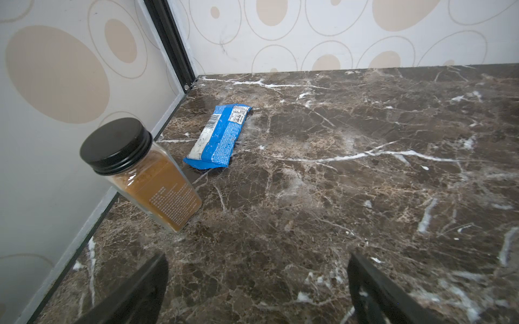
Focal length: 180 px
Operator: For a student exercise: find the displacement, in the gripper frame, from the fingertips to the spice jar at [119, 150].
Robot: Looks like 0.090 m left, 0.041 m up and 0.047 m forward.
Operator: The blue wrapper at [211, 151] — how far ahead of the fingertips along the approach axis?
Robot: I'd say 0.156 m.
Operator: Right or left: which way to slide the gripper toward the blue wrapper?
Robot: Easy: left.
